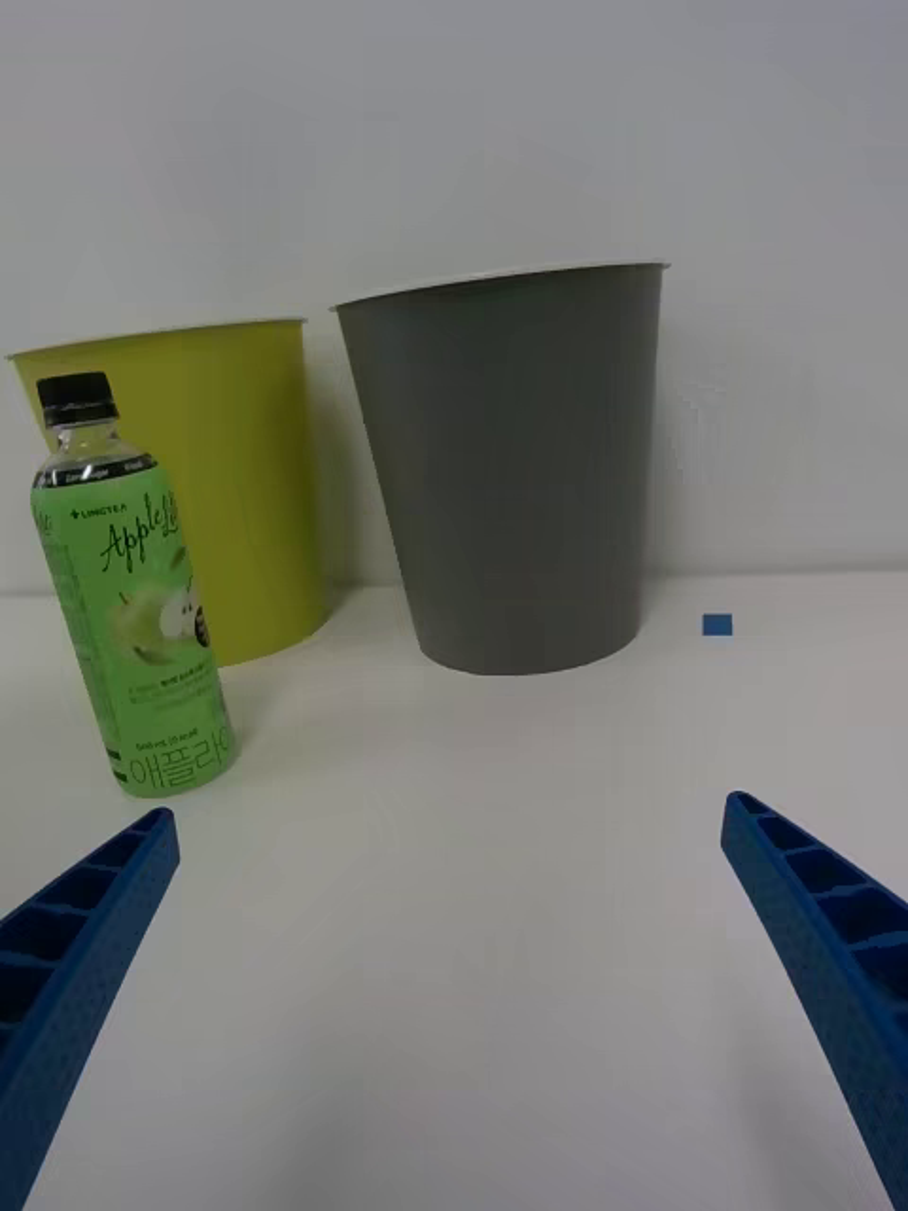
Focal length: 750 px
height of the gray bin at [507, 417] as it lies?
Its top is 0.223 m up.
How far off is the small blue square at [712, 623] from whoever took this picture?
Maybe 0.505 m.
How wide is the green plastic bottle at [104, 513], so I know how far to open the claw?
It's about 0.060 m across.
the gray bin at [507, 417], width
I'd say 0.163 m.
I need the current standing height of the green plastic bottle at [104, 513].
It stands 0.201 m high.
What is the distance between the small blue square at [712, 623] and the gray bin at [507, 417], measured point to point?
approx 0.214 m
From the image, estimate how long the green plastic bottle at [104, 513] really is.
0.205 m or so.
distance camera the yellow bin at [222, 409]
The camera is 0.479 m from the yellow bin at [222, 409].
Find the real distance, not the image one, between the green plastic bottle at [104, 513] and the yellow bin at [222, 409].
My estimate is 0.172 m.
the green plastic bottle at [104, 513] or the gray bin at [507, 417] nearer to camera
The green plastic bottle.
